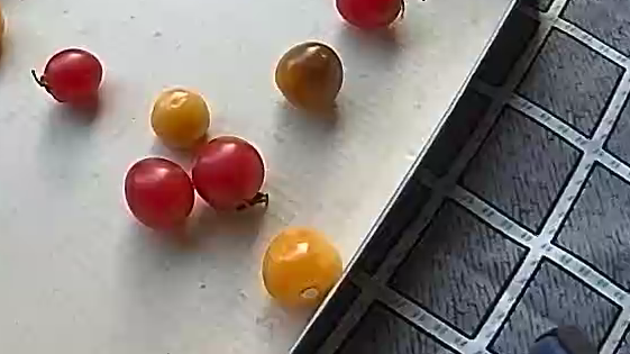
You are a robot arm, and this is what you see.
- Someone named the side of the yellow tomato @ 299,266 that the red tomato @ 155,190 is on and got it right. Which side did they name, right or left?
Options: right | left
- left
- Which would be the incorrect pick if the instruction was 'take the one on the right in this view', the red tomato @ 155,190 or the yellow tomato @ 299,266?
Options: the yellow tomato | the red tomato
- the red tomato
